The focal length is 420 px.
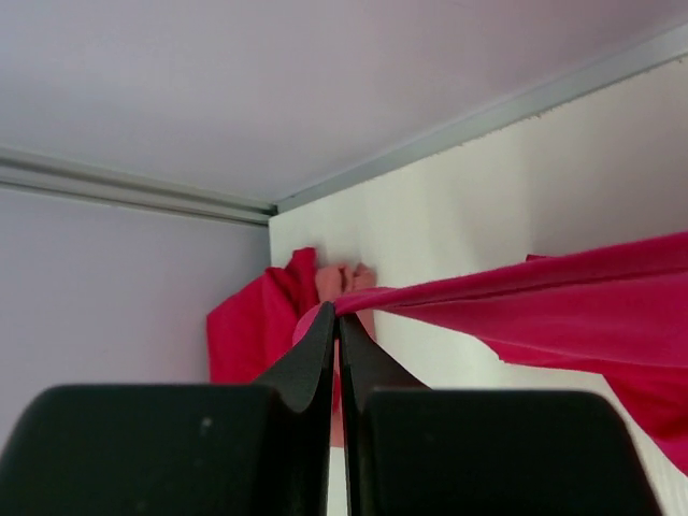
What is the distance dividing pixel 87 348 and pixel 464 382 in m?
0.378

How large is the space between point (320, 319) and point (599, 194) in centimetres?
29.5

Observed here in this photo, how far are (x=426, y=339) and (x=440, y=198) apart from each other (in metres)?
0.140

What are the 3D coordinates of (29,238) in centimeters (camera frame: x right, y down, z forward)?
(-30.9, -2.2, 40.9)

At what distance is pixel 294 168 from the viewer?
494 mm

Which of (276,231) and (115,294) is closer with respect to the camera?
(115,294)

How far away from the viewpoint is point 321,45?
0.289 metres

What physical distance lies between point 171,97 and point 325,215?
236 mm

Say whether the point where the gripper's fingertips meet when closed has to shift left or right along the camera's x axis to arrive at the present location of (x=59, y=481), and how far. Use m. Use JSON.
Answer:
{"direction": "left", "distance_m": 0.017}

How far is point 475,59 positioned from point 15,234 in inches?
17.45

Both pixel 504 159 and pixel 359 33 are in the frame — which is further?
pixel 504 159

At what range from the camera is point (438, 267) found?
0.415 metres

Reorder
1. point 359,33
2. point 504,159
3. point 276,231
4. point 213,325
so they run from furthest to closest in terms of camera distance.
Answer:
point 276,231 > point 213,325 > point 504,159 > point 359,33

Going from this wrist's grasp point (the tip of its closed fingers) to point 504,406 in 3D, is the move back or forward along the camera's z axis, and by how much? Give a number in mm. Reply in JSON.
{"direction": "back", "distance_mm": 116}

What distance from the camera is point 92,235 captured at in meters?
0.451

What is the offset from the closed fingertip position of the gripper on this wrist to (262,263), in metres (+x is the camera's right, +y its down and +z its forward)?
(-0.117, -0.013, 0.469)

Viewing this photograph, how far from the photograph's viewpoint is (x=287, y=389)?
0.075 metres

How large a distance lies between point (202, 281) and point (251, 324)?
9.8 cm

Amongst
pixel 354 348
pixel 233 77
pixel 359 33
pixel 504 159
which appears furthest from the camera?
pixel 504 159

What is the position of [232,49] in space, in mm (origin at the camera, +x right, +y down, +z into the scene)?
(-76, -143, 285)

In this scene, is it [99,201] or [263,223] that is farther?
[263,223]

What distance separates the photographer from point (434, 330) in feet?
1.354

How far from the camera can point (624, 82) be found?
0.320 meters

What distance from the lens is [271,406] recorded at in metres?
0.035

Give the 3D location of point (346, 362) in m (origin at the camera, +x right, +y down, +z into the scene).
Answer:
(0.000, 0.022, 0.091)

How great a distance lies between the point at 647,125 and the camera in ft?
1.008

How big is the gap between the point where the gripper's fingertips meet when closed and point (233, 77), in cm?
24.1
